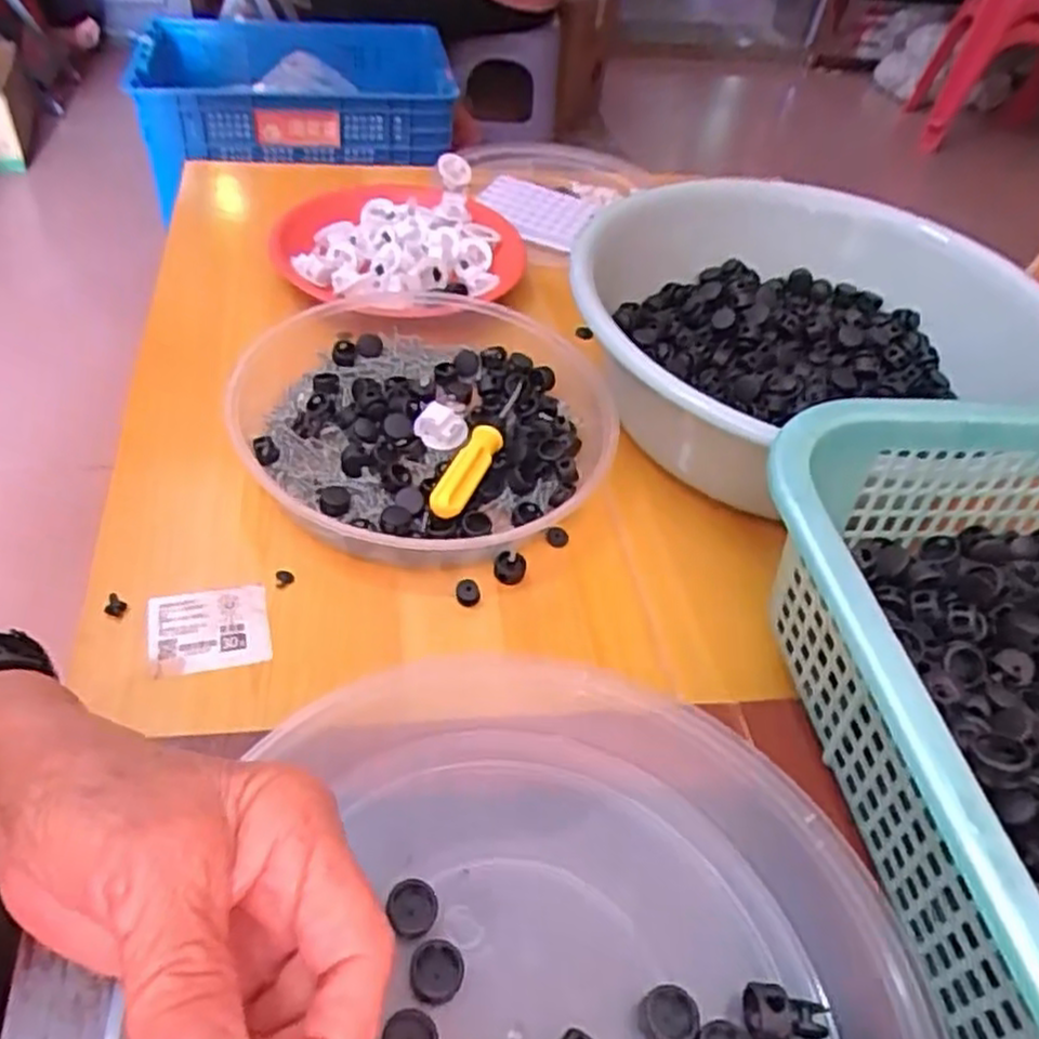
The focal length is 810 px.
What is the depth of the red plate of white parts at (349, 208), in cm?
63.7
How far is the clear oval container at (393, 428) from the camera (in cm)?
49.8
